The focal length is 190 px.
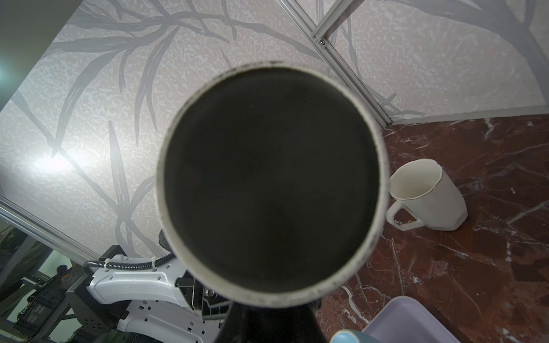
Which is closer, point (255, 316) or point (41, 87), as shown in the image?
point (255, 316)

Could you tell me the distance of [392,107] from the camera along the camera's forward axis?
2.184ft

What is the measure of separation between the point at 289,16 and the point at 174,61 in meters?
0.397

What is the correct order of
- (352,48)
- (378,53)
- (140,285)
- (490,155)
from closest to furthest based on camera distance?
(140,285), (490,155), (378,53), (352,48)

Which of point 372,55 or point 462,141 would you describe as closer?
point 462,141

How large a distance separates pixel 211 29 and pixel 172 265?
0.640 metres

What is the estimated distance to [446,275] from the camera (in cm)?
31.0

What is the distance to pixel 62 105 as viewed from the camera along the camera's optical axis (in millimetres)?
582

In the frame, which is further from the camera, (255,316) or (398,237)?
(398,237)

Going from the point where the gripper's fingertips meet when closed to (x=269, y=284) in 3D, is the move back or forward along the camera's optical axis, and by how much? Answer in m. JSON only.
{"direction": "back", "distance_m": 0.032}

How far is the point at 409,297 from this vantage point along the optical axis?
31.7 centimetres

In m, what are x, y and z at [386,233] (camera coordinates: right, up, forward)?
(0.271, -0.128, 0.437)

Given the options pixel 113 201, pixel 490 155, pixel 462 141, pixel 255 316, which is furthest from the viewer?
pixel 113 201

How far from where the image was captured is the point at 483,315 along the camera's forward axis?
0.255 metres

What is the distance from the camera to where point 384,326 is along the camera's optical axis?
329mm

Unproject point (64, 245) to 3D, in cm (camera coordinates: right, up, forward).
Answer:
(-65.4, -21.8, 62.2)

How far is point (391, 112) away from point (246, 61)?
53.1 centimetres

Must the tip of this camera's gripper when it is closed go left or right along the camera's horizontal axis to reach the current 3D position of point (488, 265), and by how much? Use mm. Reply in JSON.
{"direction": "right", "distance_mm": 323}

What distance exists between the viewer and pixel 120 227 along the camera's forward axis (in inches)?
26.24

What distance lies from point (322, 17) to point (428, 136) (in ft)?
1.449

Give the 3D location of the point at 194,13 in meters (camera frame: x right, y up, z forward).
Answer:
(-0.224, 0.462, 0.597)

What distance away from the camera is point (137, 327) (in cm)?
35.9

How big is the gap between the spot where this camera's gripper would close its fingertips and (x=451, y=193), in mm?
363

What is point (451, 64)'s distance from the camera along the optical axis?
43.3 centimetres

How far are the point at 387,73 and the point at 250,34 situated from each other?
0.442 meters

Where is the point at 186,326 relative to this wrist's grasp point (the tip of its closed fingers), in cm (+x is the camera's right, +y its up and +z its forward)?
(-16.4, -24.2, 29.9)

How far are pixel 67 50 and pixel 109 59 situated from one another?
110mm
